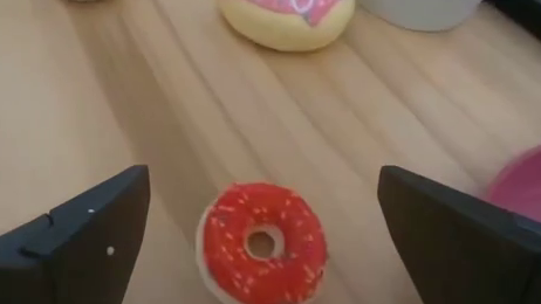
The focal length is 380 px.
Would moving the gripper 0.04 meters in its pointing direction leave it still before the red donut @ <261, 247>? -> No
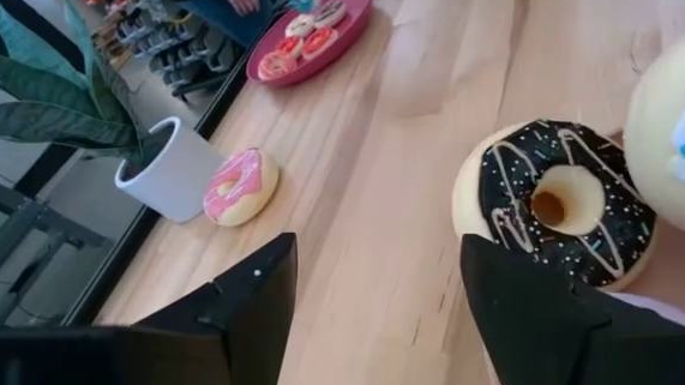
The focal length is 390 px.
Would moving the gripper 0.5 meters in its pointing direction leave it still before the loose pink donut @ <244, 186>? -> No
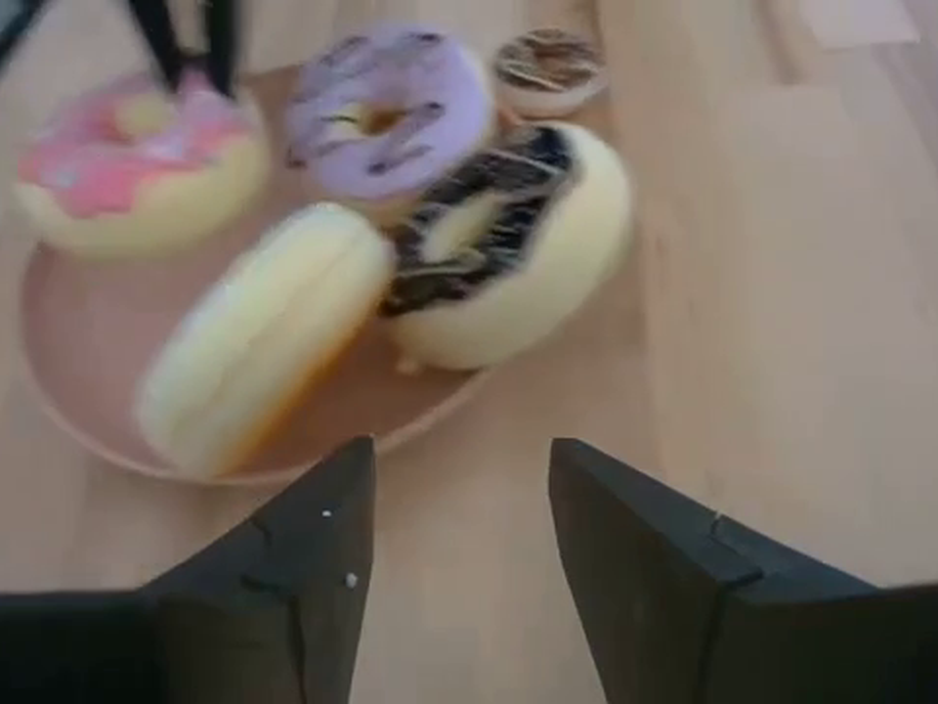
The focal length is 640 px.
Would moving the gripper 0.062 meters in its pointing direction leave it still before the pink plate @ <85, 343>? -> Yes
